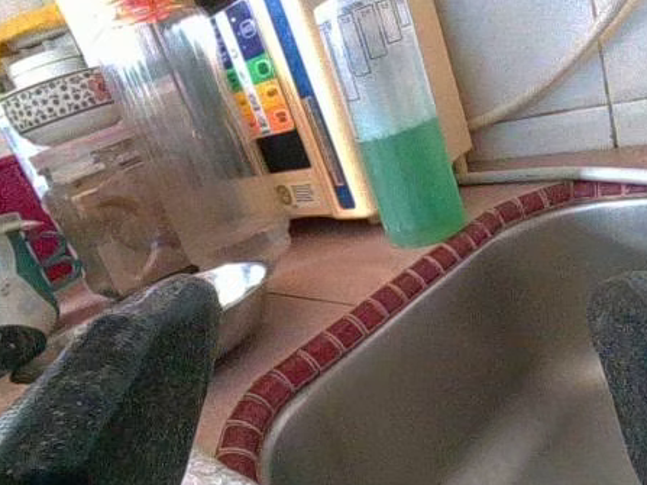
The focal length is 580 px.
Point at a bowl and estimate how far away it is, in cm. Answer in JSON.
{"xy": [58, 110], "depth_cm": 46.2}
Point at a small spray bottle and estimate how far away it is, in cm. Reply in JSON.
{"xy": [364, 23], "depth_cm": 35.3}
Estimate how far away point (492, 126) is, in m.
0.535
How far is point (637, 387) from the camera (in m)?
0.085
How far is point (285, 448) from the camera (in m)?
0.285
